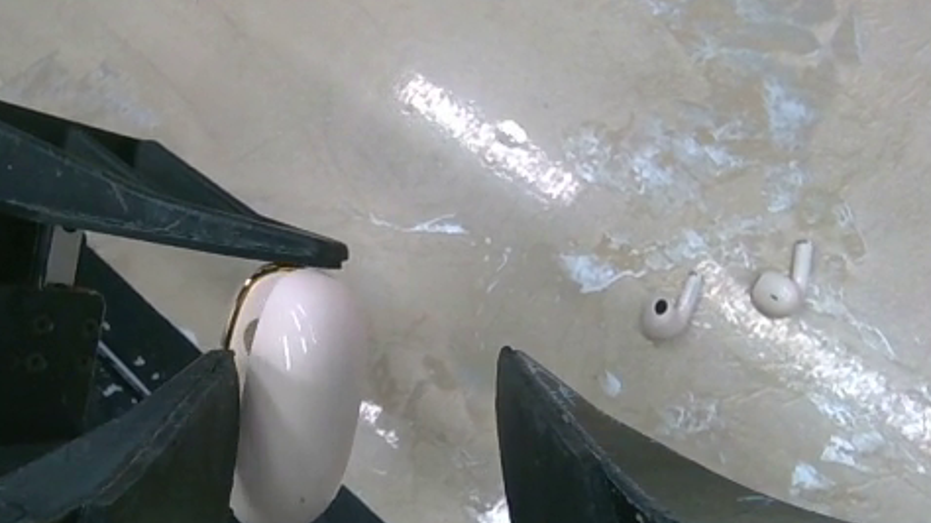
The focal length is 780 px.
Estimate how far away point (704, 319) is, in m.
0.31
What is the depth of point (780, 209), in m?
0.30
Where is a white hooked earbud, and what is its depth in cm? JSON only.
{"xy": [776, 291], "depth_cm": 28.9}
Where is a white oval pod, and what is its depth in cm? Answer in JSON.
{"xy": [295, 331], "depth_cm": 14.9}
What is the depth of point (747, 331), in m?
0.30
